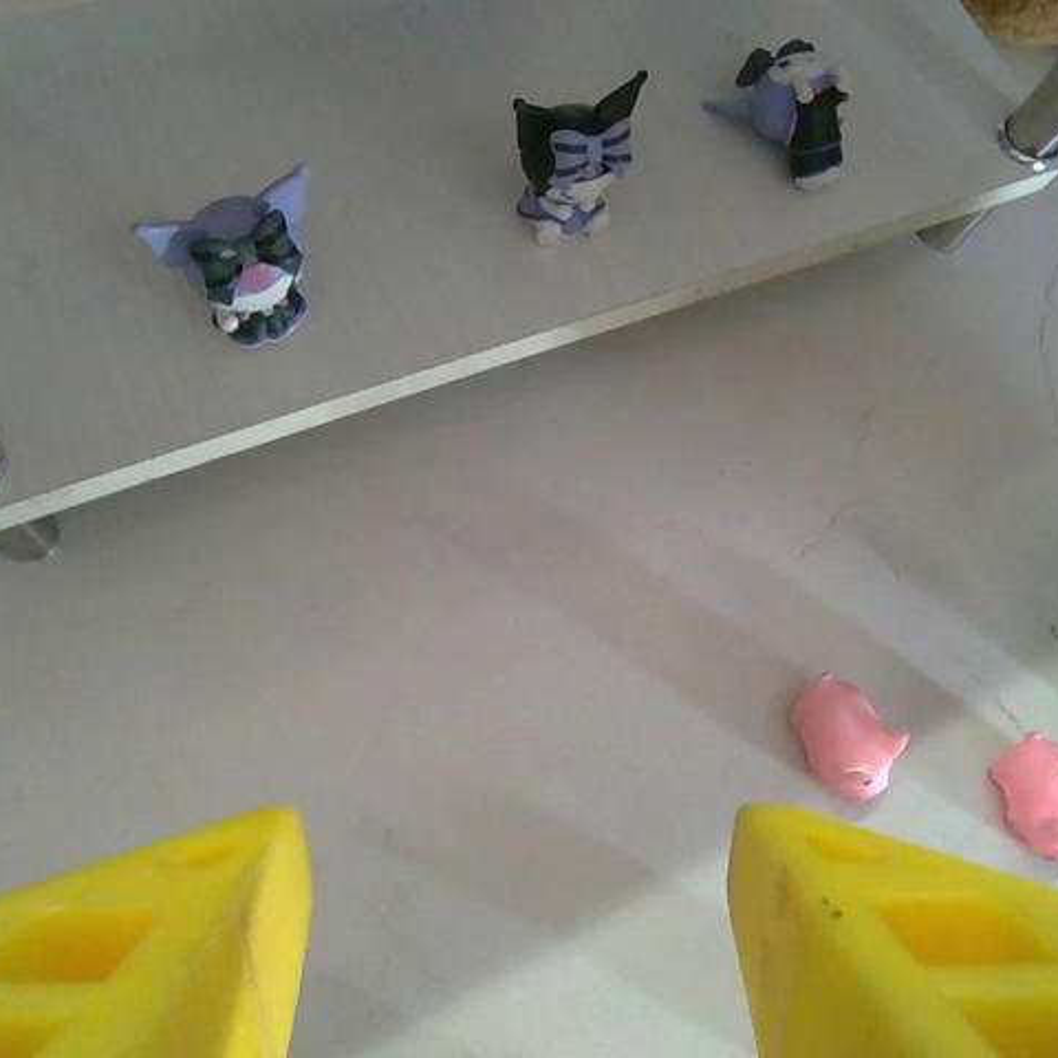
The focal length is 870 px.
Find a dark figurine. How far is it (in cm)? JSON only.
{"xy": [576, 144], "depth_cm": 29.1}
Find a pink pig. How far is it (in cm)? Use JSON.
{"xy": [849, 750], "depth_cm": 32.7}
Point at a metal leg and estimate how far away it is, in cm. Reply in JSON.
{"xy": [1030, 148], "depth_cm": 38.6}
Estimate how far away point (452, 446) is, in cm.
37.2
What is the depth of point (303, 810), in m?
0.314
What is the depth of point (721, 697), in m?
0.352
